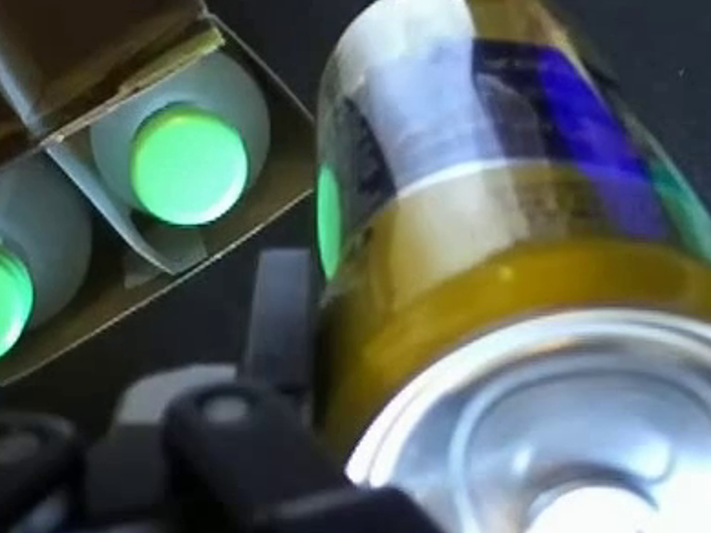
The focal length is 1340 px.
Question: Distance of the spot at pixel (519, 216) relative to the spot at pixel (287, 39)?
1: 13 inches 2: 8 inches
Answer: 1

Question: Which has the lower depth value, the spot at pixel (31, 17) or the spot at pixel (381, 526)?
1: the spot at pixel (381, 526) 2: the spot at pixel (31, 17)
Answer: 1

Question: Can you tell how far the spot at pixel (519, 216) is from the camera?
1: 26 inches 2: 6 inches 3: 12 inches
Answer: 2

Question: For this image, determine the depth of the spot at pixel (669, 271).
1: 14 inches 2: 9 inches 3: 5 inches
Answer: 3

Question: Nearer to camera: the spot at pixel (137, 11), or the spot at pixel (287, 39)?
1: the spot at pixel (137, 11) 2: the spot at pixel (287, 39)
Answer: 1

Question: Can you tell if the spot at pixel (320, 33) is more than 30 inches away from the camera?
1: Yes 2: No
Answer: 2

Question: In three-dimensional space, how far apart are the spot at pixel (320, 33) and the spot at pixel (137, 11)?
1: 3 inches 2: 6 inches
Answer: 1

